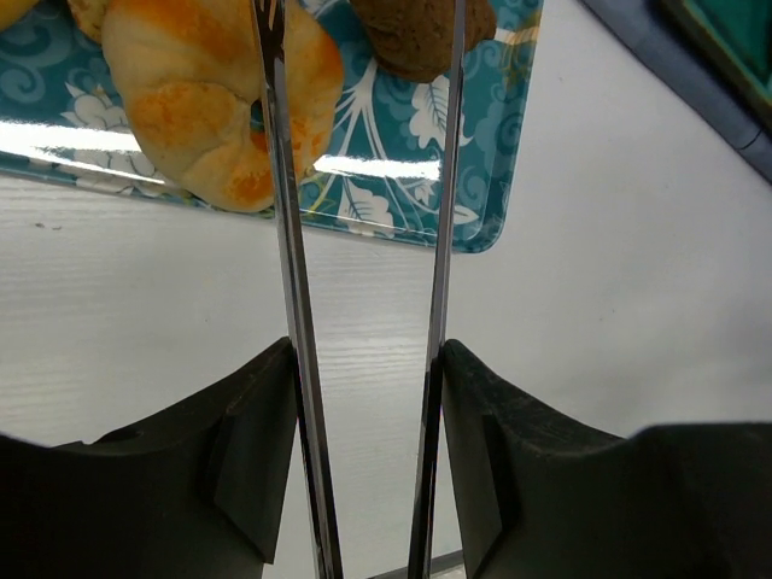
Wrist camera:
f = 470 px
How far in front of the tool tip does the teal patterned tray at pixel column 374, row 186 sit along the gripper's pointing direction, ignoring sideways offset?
~0.149 m
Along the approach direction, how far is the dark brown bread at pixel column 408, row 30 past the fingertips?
~0.160 m
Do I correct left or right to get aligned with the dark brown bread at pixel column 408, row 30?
right
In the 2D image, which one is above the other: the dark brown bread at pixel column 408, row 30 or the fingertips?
the dark brown bread at pixel column 408, row 30
